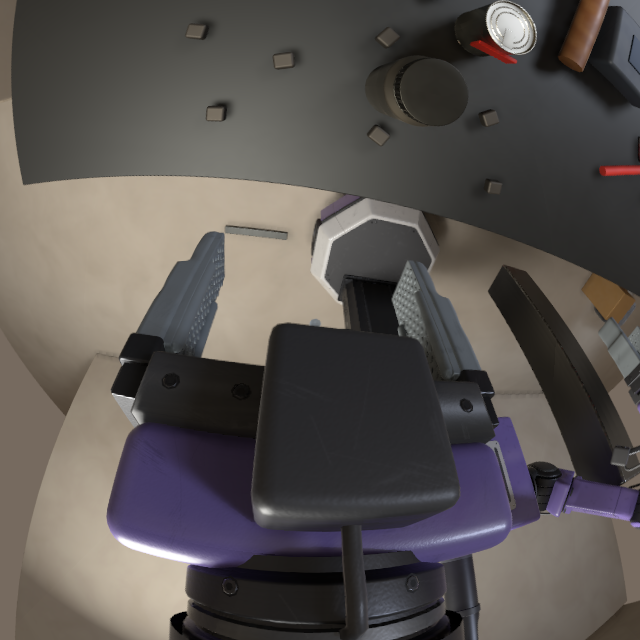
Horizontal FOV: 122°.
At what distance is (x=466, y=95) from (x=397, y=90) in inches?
2.47

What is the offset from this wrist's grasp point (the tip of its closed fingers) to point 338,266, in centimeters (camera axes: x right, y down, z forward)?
(7.2, -17.2, 95.3)

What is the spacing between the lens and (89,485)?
1.186 metres

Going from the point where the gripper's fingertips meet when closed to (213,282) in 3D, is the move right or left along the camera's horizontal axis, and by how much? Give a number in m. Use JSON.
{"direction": "left", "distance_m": 0.046}

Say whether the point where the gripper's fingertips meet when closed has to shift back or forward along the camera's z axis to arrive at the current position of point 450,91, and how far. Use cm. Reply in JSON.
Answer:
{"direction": "forward", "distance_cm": 3.2}

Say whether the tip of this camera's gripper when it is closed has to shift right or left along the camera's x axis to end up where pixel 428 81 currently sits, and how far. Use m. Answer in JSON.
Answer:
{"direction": "right", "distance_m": 0.093}

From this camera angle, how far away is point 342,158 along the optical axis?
37.9 cm

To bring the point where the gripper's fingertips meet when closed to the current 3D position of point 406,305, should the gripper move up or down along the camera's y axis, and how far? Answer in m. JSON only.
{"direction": "down", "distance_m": 0.021}

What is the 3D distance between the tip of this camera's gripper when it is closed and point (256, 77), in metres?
0.328

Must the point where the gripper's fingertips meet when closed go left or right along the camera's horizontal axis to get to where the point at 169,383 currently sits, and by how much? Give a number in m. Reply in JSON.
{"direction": "left", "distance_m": 0.033}

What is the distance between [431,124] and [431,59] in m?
0.061

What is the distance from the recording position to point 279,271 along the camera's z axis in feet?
4.647

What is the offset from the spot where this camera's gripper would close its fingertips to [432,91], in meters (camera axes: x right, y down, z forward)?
(0.098, -0.165, 0.034)

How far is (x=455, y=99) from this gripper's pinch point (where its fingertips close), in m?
0.205

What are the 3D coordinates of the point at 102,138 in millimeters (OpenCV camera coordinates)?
(-338, -282, 320)

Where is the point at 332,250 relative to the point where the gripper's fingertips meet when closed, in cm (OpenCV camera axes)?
(4.8, -22.2, 90.5)

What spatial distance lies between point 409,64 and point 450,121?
6.2 centimetres

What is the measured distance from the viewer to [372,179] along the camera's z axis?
1.313ft

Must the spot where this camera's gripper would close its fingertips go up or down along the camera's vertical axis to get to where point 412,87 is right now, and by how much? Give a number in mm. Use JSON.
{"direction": "up", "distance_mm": 165}

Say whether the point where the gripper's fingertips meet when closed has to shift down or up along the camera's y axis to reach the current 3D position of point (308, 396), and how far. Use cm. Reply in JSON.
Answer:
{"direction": "down", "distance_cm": 4.0}
